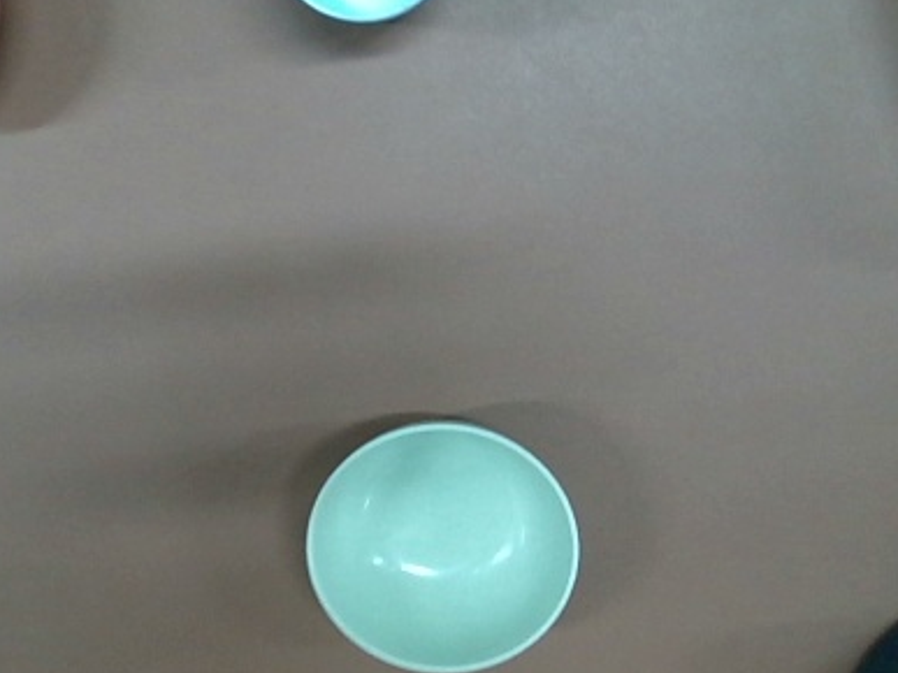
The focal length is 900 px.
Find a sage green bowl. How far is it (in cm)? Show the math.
Location: (444, 544)
Edges: (307, 547), (578, 547)
Apparent size = 578 - 307 = 271 px
True size ≈ 13.9 cm
Distance = focal length · true size / apparent size = 900 · 13.9 / 271 = 46.2 cm
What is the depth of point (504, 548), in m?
0.484
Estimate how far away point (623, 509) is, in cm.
48.4
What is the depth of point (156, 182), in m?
0.455
